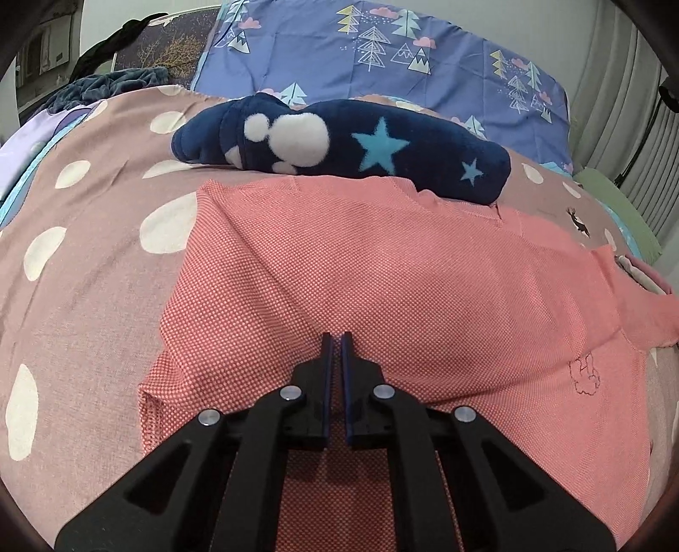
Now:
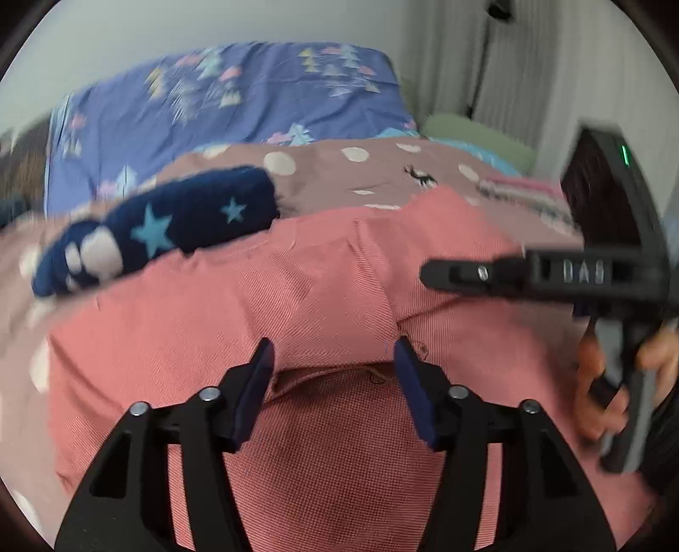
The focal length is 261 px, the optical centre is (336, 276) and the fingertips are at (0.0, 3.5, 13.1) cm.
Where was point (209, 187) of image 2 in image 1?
[456, 136]
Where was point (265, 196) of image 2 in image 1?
[501, 175]
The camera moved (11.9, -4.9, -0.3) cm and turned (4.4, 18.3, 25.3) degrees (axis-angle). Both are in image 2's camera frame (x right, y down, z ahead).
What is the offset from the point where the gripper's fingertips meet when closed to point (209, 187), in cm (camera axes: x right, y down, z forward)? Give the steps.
In image 1: (456, 136)
Lens distortion: too large to triangulate
Depth ≈ 24.8 cm
Right of the camera ≈ -13.8 cm
Down from the camera ≈ -9.6 cm
Offset = (right, down, depth) − fingertips = (-13.8, -9.6, 24.8) − (0.0, 3.5, 13.1) = (-13.8, -13.1, 11.7) cm
Is that point where the fingertips would close? no
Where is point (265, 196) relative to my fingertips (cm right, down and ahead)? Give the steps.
In image 1: (501, 175)
Lens distortion: too large to triangulate
Depth ≈ 27.5 cm
Right of the camera ≈ -8.0 cm
Down from the camera ≈ -8.9 cm
Offset = (right, down, depth) − fingertips = (-8.0, -8.9, 27.5) − (0.0, 3.5, 13.1) = (-8.0, -12.4, 14.4) cm
Is that point where the fingertips would close? no
